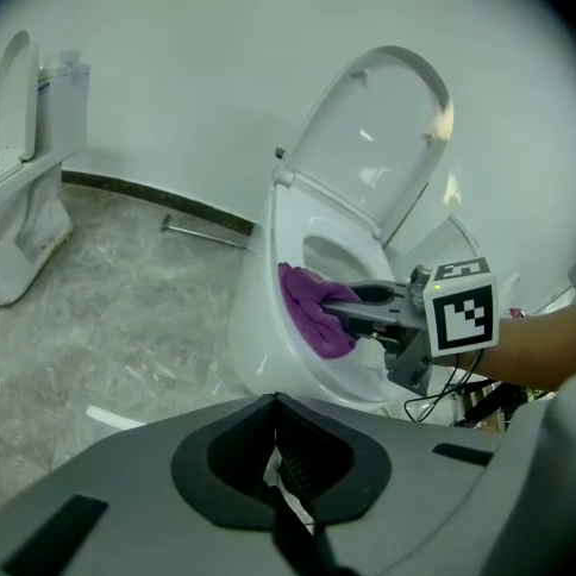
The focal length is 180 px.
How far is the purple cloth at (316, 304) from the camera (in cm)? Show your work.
Physical size ≈ 7.3 cm
Edge pixels: (304, 337), (326, 281)
Apparent size = √((326 − 304)² + (337 − 281)²) = 60 px
Depth = focal length × physical size / apparent size = 180 × 7.3 / 60 = 21.9 cm
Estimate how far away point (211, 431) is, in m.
0.063
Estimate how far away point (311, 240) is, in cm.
43.3
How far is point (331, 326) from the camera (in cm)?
20.4
